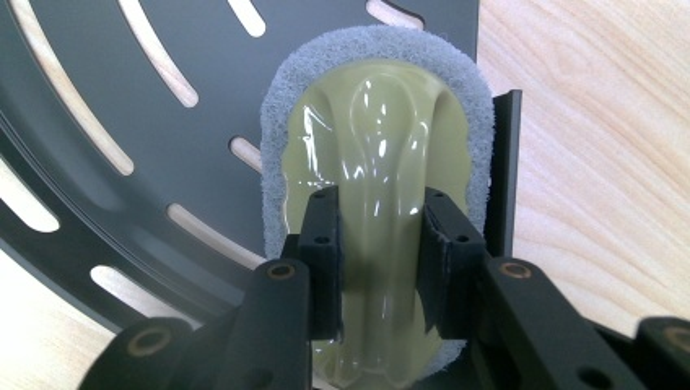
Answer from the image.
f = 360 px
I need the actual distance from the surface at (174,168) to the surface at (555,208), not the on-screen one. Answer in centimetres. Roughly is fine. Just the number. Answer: 17
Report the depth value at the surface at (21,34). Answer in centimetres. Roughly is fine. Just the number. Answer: 14
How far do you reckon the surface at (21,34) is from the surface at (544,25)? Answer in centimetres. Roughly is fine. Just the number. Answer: 22
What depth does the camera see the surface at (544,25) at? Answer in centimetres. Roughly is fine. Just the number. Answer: 15
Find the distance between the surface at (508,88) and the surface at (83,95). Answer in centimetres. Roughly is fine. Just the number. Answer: 18
